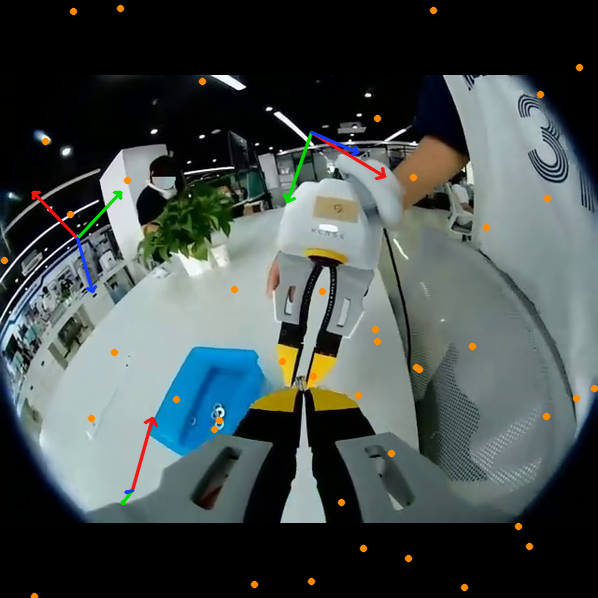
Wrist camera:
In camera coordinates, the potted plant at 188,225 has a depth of forty-eight centimetres.
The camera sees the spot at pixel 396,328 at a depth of thirty centimetres.
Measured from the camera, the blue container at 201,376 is twenty-eight centimetres away.
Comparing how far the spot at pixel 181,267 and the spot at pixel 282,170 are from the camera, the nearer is the spot at pixel 181,267.
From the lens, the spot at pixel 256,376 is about twenty-five centimetres away.
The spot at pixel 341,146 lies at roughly four hundred forty-four centimetres from the camera.
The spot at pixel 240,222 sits one hundred forty centimetres from the camera.
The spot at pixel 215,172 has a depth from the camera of four hundred seventeen centimetres.
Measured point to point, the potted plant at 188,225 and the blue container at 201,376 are forty-four centimetres apart.
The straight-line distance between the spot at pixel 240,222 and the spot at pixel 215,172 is four hundred forty-three centimetres.
